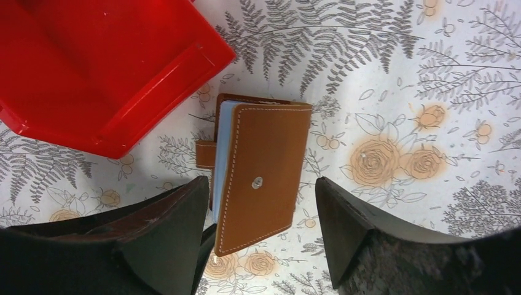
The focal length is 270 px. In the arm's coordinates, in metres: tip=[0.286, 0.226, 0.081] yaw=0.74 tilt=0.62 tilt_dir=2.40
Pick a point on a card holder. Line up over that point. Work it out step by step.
Card holder: at (266, 124)
Going straight down, the gripper lands at: (265, 164)
Gap right in the picture ≈ 0.001 m
Gap up in the picture ≈ 0.028 m
Picture right, in the arm's axes = (cos(yaw), sin(yaw)) = (cos(0.74), sin(0.74)) = (0.738, 0.674)
Picture up, in the arm's axes = (-sin(yaw), cos(yaw)) = (-0.674, 0.738)
Move = gap right × picture right + gap up × picture up = 0.001 × (0.738, 0.674) + 0.028 × (-0.674, 0.738) = (-0.018, 0.021) m
New position = tip + move = (0.286, 0.226) + (-0.018, 0.021) = (0.268, 0.247) m
Distance to move = √((-0.018)² + 0.021²) = 0.028 m
Lined up already (within 0.02 m)? 0.028 ≥ 0.02, so no
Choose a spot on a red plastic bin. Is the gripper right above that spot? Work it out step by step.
Red plastic bin: at (105, 59)
Going straight down, the gripper lands at: (265, 164)
Gap right in the picture ≈ -0.127 m
Gap up in the picture ≈ 0.073 m
Picture right, in the arm's axes = (cos(yaw), sin(yaw)) = (cos(0.74), sin(0.74)) = (0.738, 0.674)
Picture up, in the arm's axes = (-sin(yaw), cos(yaw)) = (-0.674, 0.738)
Move = gap right × picture right + gap up × picture up = -0.127 × (0.738, 0.674) + 0.073 × (-0.674, 0.738) = (-0.143, -0.032) m
New position = tip + move = (0.286, 0.226) + (-0.143, -0.032) = (0.143, 0.194) m
Distance to move = √((-0.143)² + (-0.032)²) = 0.147 m
Lined up (within 0.02 m)? 0.147 ≥ 0.02, so no
